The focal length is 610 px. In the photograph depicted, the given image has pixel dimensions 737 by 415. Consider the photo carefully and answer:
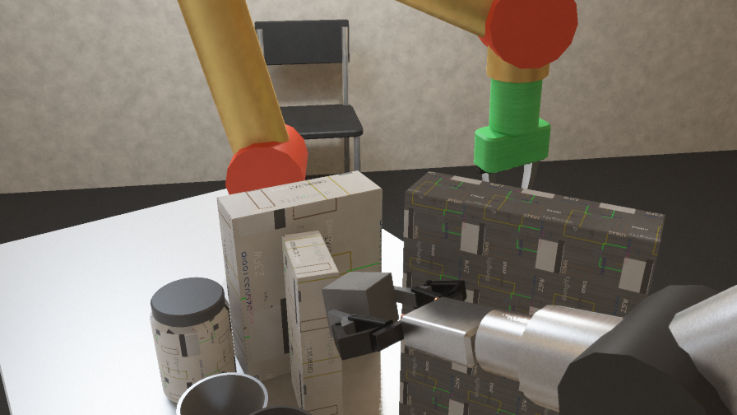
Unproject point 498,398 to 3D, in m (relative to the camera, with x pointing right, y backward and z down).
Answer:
(0.116, -0.540, 0.170)

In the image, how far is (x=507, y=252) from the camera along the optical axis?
48.0 centimetres

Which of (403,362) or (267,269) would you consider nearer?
(403,362)

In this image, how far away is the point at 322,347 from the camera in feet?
1.892

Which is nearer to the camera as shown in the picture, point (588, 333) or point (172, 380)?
point (588, 333)

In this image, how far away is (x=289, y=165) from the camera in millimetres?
788

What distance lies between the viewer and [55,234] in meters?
1.023

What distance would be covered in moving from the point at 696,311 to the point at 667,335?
0.054ft

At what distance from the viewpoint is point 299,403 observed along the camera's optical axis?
2.099 feet

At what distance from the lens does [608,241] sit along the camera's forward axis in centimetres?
43.9

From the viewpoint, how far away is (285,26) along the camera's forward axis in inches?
106.58

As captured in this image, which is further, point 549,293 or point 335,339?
point 549,293

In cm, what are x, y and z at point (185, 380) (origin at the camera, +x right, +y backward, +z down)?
(-19.2, -63.8, 18.1)

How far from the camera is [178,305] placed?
625 mm

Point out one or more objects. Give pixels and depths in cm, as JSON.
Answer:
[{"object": "block", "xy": [362, 296], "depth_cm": 46.1}, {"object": "jar", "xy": [191, 333], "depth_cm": 61.5}, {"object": "box", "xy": [311, 324], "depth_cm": 56.2}]

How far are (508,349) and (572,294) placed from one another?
14.0cm

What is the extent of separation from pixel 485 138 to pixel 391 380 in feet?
1.093

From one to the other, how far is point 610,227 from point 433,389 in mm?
232
